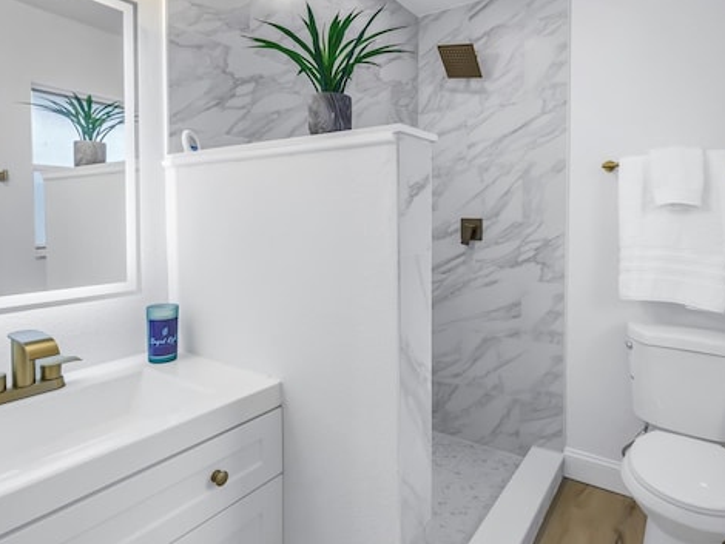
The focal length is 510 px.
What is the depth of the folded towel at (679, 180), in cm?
201.2
